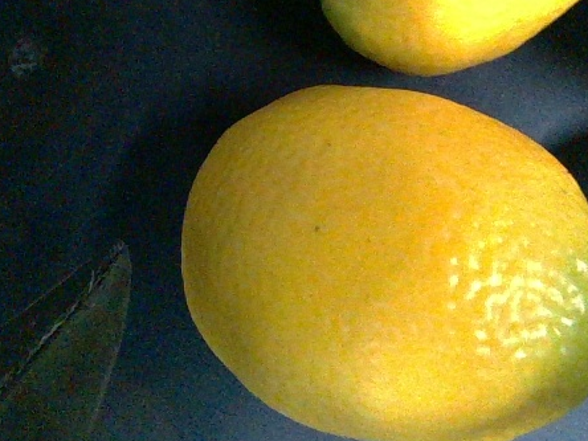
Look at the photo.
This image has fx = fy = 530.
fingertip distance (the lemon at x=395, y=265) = 2.6 centimetres
